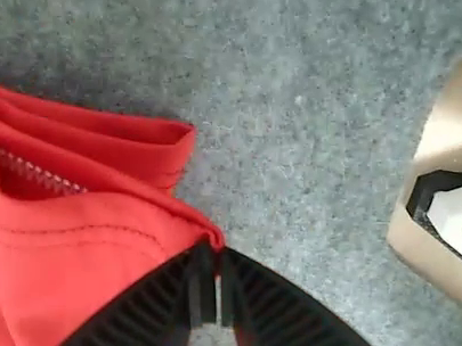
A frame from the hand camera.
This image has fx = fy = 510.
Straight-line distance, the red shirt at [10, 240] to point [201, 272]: 2.5in.
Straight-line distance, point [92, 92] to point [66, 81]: 0.3in.
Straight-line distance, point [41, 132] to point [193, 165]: 1.9in.
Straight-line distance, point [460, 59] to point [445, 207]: 1.9in.
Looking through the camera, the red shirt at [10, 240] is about 6.0in away.
